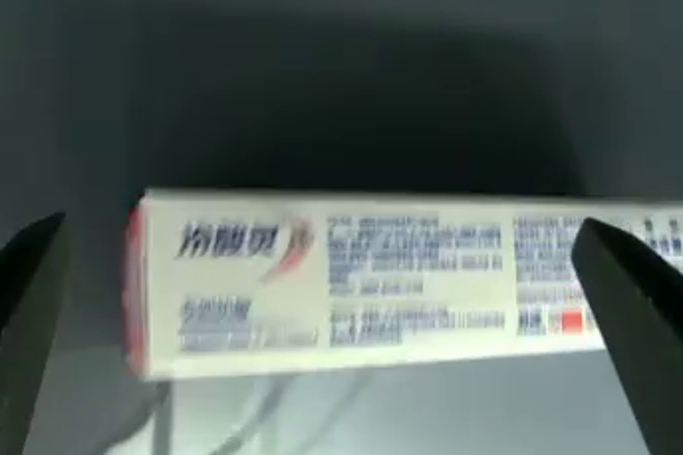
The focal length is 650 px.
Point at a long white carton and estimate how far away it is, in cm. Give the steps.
Position in the image: (286, 283)
Edges: (432, 197), (432, 360)
Size in the image = 360 - 197 = 163 px
True size ≈ 4.5 cm
Depth = focal length · true size / size in the image = 650 · 4.5 / 163 = 17.9 cm
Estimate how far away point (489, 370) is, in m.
0.249
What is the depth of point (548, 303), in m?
0.190
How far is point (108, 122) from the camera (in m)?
0.217
